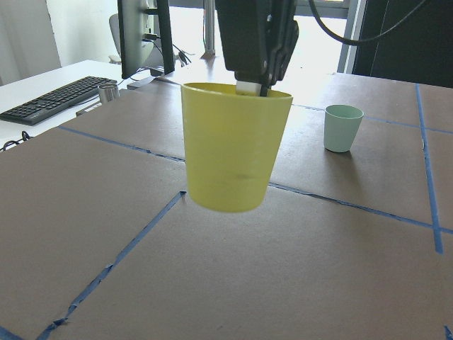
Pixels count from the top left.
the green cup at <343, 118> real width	0.066 meters
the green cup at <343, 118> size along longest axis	0.099 meters
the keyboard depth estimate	1.016 meters
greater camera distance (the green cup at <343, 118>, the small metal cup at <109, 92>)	the small metal cup
